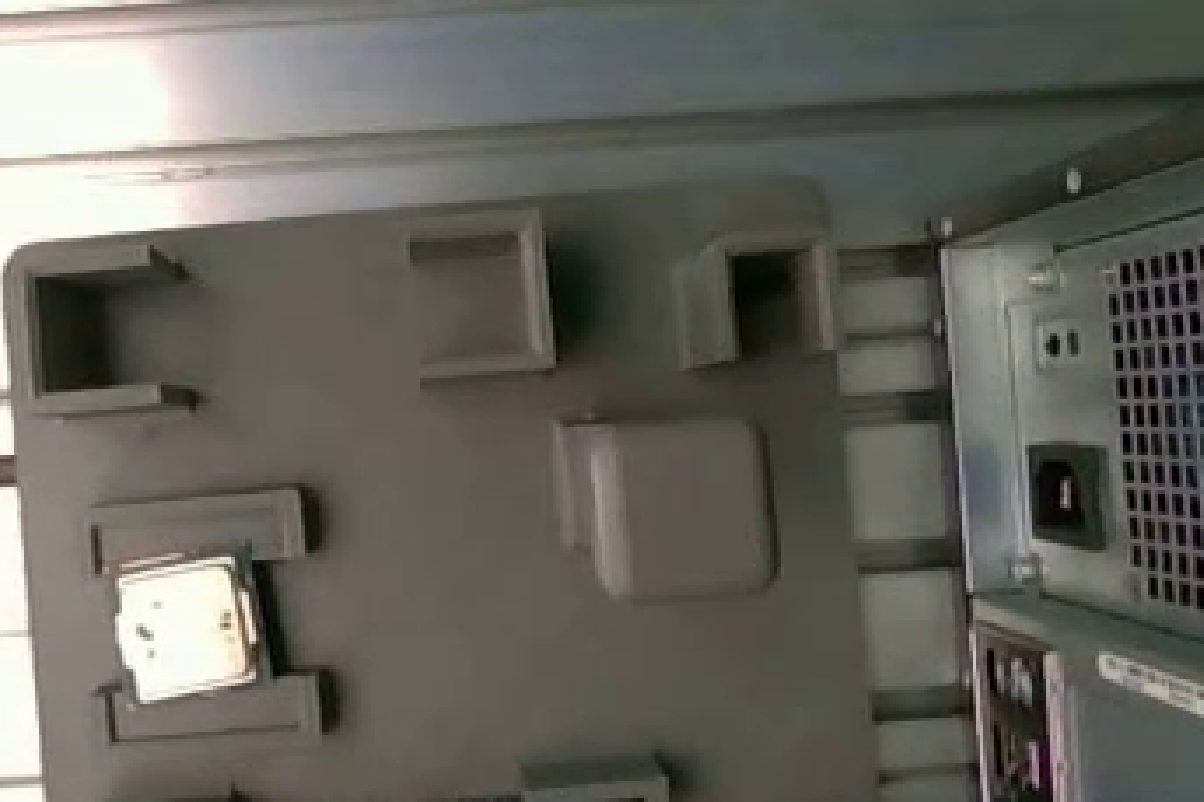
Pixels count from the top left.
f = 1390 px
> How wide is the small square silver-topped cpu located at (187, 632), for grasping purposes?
~1.4 inches
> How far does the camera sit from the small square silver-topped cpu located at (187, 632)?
~13.7 inches
